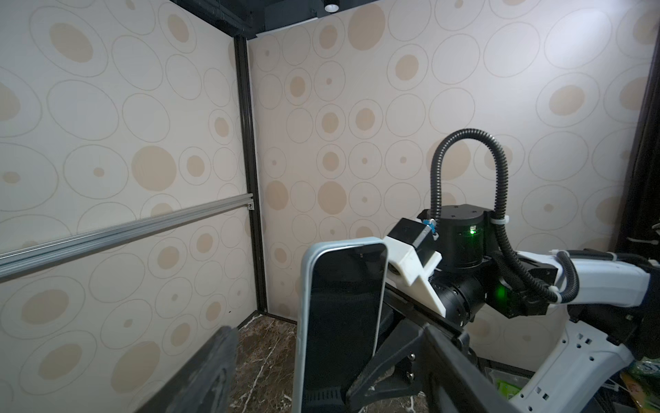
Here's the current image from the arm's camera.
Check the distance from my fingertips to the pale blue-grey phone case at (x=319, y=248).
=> 6.1 cm
